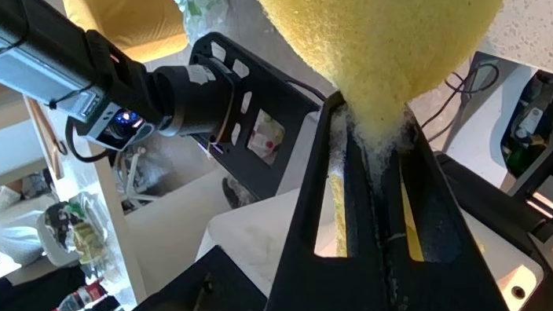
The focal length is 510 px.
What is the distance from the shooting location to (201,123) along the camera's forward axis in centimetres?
62.8

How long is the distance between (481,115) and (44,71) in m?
0.918

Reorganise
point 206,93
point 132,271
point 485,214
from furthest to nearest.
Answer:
point 132,271
point 206,93
point 485,214

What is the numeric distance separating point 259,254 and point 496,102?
89.6cm

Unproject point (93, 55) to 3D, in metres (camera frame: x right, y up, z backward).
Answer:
(-0.175, 0.096, -0.496)

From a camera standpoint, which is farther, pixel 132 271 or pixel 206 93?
pixel 132 271

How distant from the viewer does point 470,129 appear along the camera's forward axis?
3.721ft

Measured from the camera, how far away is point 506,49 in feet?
1.103

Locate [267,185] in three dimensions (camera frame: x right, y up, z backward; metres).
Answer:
(-0.010, -0.036, -0.628)

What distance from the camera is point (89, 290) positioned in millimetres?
1794

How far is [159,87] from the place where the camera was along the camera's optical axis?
0.592 meters

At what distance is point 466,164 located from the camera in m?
1.180

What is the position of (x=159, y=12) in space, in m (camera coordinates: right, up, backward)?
(-0.522, 0.644, -2.288)

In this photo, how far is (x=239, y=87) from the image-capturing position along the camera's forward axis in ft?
2.094

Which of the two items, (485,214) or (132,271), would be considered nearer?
(485,214)

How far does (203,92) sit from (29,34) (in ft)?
0.735

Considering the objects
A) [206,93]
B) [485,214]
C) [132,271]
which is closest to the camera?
[485,214]

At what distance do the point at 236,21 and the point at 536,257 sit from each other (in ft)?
6.044

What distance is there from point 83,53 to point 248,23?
5.331 ft

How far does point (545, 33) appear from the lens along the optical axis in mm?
310

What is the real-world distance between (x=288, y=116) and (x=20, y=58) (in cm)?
27.6

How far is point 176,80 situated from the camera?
0.601 meters
